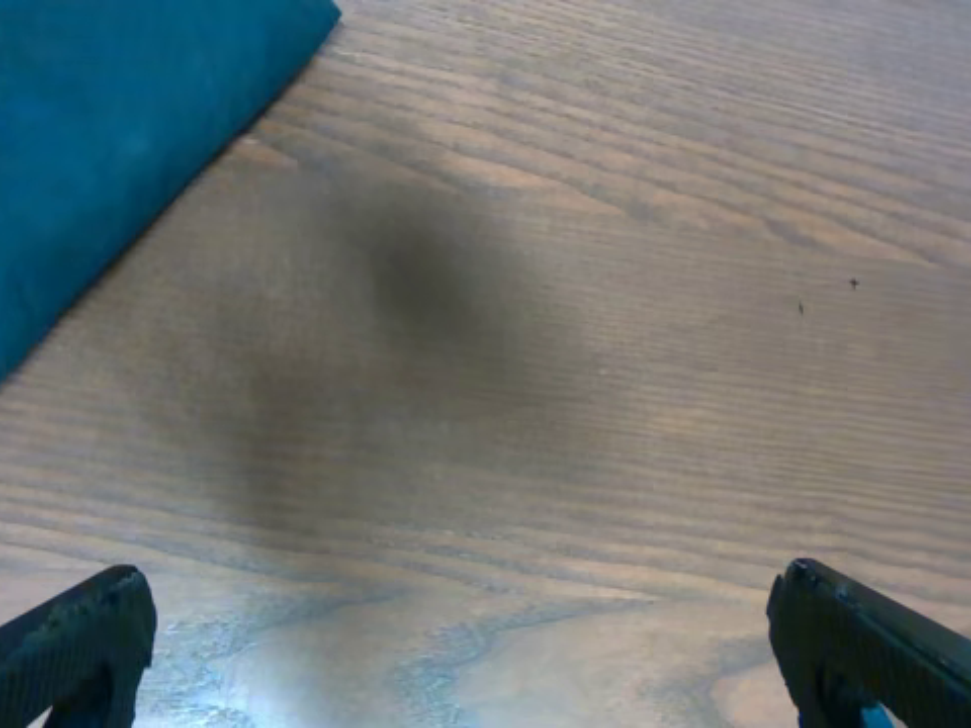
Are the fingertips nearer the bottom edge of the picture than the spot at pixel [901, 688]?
no
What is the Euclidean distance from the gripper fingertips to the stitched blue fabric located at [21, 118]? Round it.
~26 cm
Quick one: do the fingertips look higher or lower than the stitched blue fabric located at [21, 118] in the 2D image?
lower
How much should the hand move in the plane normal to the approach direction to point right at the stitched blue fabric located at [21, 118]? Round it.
left by 17 cm / up by 5 cm
